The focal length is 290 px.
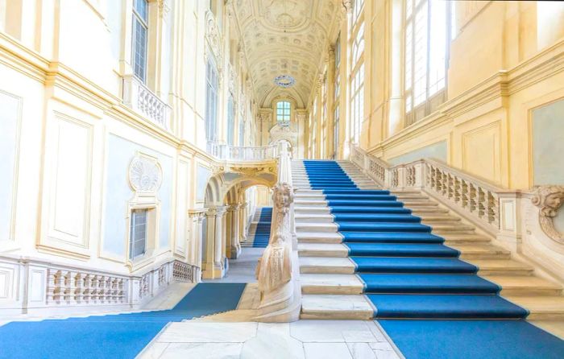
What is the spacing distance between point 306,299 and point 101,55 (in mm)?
5085

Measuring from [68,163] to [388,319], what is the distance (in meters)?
4.63

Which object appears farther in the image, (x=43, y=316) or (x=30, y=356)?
(x=43, y=316)

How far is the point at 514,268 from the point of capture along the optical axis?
12.5 ft

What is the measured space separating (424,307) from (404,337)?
1.98ft

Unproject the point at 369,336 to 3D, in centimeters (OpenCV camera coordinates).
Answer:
(77, 139, 257)

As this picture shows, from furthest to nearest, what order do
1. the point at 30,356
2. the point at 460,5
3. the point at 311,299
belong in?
the point at 460,5, the point at 311,299, the point at 30,356

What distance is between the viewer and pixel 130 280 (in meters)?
5.48

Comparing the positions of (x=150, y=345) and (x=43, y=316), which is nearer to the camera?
(x=150, y=345)

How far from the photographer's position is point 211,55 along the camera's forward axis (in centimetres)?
1257

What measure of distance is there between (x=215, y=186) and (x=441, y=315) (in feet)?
36.6

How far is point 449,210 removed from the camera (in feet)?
18.6

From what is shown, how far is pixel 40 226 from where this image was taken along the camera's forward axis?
3.72 meters

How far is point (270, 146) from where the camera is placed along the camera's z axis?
501 inches

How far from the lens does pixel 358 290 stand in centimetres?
338

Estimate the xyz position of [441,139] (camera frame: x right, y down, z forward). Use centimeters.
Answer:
(348, -87, 636)

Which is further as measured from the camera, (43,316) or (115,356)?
(43,316)

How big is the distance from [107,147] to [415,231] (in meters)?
5.55

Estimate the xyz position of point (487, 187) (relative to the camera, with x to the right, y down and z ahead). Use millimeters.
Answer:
(3179, 119, 4512)

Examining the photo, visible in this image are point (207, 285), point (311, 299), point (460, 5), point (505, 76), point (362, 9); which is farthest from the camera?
point (362, 9)

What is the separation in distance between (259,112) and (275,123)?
225 cm

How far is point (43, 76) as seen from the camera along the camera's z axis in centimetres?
376

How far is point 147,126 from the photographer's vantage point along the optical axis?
20.8 ft
